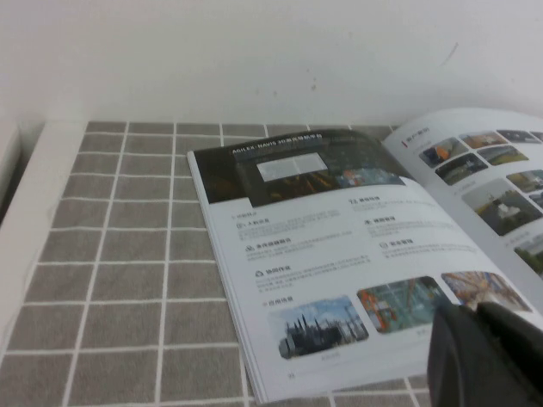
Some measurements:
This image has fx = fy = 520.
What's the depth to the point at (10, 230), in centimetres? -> 41.1 cm
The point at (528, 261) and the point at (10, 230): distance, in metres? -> 0.403 m
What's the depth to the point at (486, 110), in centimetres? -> 58.1 cm
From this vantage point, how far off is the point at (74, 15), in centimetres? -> 49.1 cm
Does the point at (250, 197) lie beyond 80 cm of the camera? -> no
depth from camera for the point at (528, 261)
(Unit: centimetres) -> 40.2 cm
